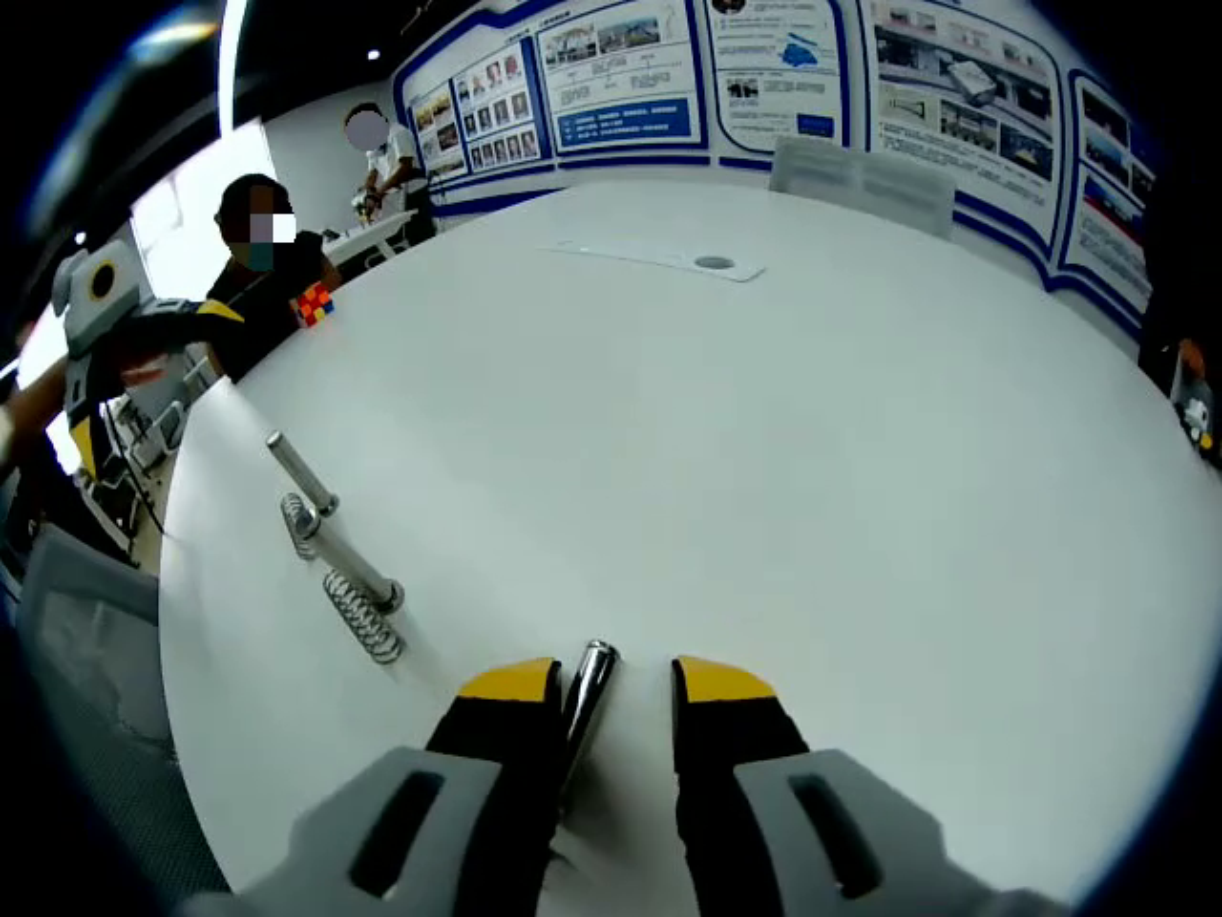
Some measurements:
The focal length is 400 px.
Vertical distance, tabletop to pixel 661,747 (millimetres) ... 0
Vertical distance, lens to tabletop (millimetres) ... 134
